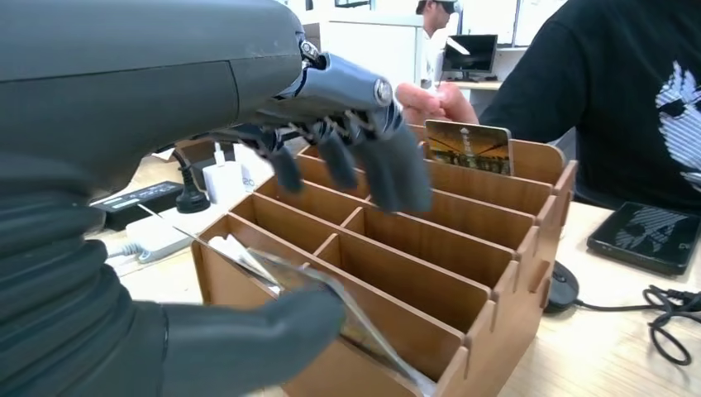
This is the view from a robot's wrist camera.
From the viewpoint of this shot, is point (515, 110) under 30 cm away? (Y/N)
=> N
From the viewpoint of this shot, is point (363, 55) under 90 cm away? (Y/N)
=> Y
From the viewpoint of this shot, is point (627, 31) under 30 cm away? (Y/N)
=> N
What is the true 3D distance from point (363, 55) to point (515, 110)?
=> 11 in
